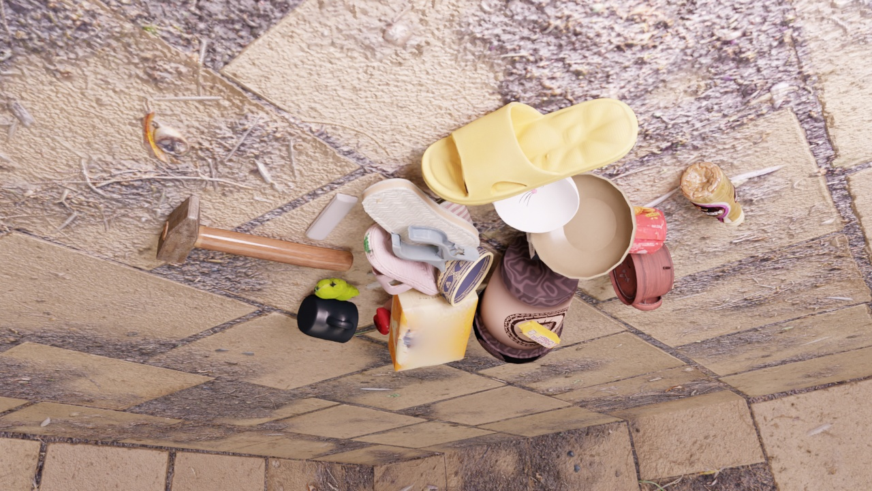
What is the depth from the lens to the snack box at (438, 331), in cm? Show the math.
Edges: (389, 328), (472, 328)
Real size parallel to the image plane ≈ 15.6 cm
Size in the image = 472 − 389 = 83 px
Focal length ≈ 630 px
Distance = focal length × real size ÷ size in the image = 630 × 15.6 ÷ 83 = 118.4 cm
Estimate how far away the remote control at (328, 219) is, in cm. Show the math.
Edges: (349, 194), (310, 238)
Real size parallel to the image plane ≈ 8.9 cm
Size in the image = √((349 − 310)² + (238 − 194)²) = 59 px
Distance = focal length × real size ÷ size in the image = 630 × 8.9 ÷ 59 = 95.0 cm
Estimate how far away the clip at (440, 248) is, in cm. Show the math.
Edges: (391, 233), (476, 261)
Real size parallel to the image plane ≈ 13.3 cm
Size in the image = √((476 − 391)² + (261 − 233)²) = 89 px
Distance = focal length × real size ÷ size in the image = 630 × 13.3 ÷ 89 = 94.1 cm
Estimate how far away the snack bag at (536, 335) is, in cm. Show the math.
Edges: (519, 322), (556, 345)
Real size parallel to the image plane ≈ 7.3 cm
Size in the image = √((556 − 519)² + (345 − 322)²) = 44 px
Distance = focal length × real size ÷ size in the image = 630 × 7.3 ÷ 44 = 104.5 cm
